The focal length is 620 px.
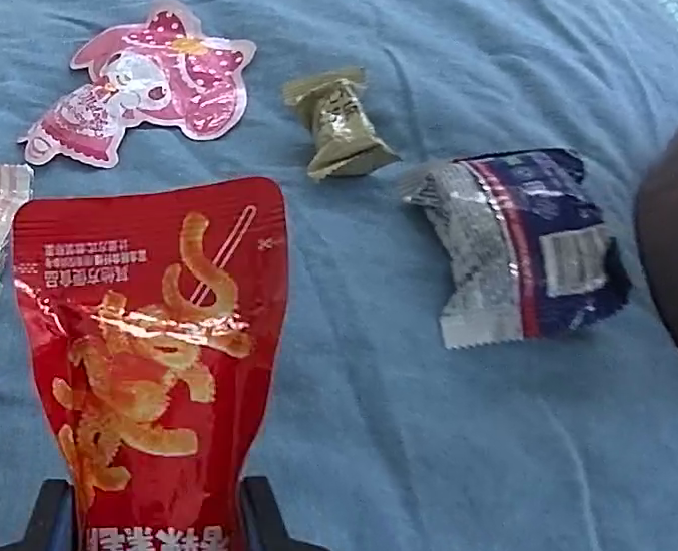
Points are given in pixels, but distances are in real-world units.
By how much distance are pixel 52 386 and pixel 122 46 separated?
22.4cm

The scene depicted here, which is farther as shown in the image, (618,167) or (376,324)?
(618,167)

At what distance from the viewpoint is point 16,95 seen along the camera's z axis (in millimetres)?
270

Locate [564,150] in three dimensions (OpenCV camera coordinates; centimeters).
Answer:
(9.8, -5.3, 24.7)

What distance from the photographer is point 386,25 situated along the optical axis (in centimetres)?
30.6

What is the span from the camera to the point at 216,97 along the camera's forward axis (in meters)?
0.27

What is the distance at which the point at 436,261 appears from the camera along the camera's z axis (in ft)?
0.75

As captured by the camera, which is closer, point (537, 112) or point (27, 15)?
point (537, 112)

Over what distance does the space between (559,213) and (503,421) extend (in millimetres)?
70

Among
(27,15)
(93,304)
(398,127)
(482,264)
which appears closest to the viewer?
(93,304)

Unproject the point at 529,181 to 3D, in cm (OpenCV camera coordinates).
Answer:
(6.8, -3.3, 21.0)

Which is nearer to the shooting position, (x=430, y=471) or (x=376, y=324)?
(x=430, y=471)

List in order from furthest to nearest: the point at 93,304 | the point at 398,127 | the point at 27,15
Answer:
the point at 27,15
the point at 398,127
the point at 93,304

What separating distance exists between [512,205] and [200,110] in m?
0.15

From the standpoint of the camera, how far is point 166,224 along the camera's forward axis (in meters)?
0.14

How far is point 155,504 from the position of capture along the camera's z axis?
0.350ft

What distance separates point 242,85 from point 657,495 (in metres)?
0.24

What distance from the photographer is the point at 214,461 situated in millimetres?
113

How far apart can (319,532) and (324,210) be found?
4.72 inches

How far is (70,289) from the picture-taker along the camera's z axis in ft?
0.41

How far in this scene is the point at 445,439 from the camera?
19.1 centimetres

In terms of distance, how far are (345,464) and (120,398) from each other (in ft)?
0.29

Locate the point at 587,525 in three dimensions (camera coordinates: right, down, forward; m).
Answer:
(0.086, 0.076, 0.178)
